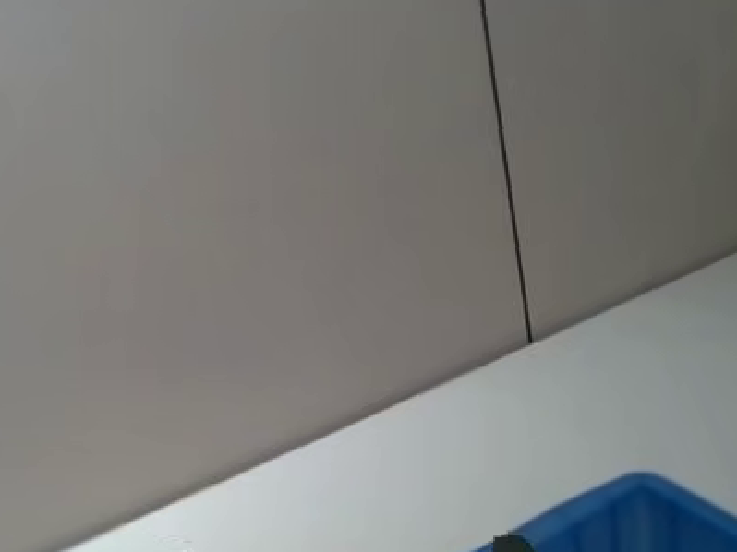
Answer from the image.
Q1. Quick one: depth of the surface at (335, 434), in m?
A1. Roughly 0.56m.

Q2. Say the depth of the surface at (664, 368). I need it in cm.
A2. Roughly 59cm.

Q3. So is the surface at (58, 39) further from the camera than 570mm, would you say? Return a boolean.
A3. False

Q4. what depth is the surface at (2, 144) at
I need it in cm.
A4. Roughly 43cm.

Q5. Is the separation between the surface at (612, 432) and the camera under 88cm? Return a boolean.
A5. True

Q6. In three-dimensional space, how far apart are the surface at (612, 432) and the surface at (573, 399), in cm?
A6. Roughly 5cm.

